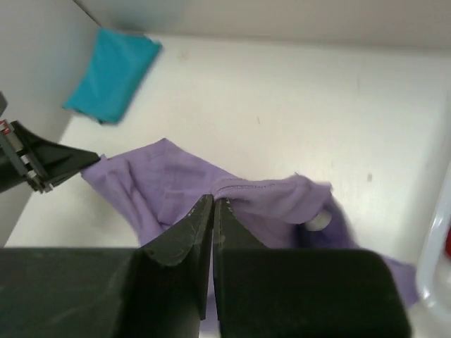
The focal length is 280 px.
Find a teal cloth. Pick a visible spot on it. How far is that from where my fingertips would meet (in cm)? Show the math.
Where the fingertips would meet: at (214, 203), depth ≈ 14.9 cm
Teal cloth: at (122, 58), depth ≈ 71.4 cm
Forward = object depth − fingertip depth = 71.4 − 14.9 = 56.5 cm
Right of the fingertips ≈ -26.1 cm
Down from the fingertips ≈ -31.7 cm
Distance = √(forward² + right² + down²) = √(56.5² + (-26.1)² + (-31.7)²) = 69.8 cm
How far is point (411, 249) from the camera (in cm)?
36.2
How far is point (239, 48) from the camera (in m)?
0.600
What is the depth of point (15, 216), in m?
0.690
